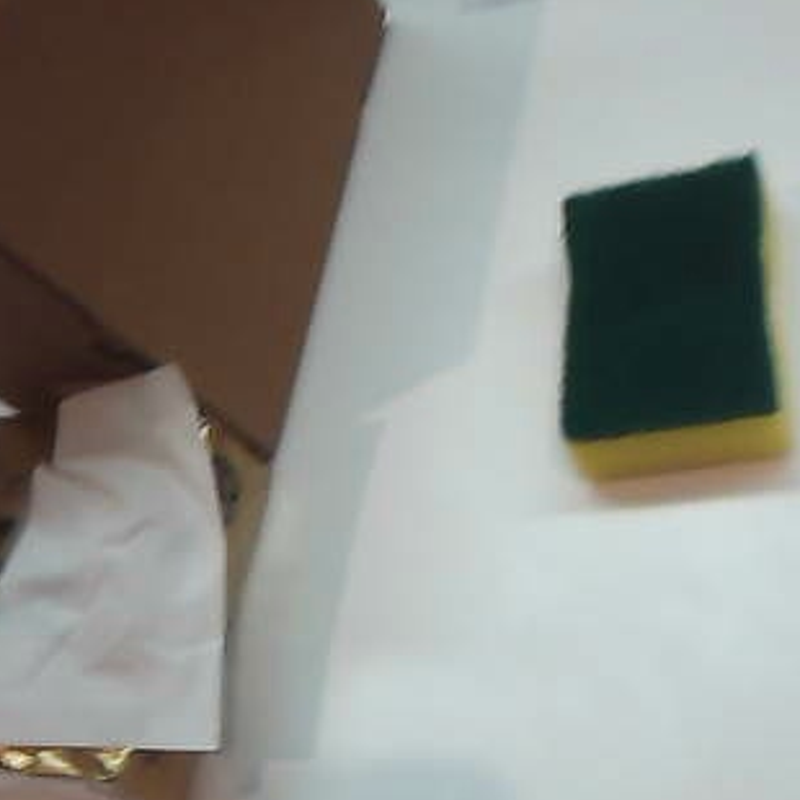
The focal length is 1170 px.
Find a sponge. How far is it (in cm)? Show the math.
Position in the image: (672, 370)
Edge pixels: (569, 329), (766, 307)
Size in the image = √((766 - 569)² + (329 - 307)²) = 198 px
True size ≈ 6.5 cm
Depth = focal length × true size / size in the image = 1170 × 6.5 / 198 = 38.4 cm
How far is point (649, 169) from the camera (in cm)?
45.3
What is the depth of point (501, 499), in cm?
41.3
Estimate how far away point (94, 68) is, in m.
0.380
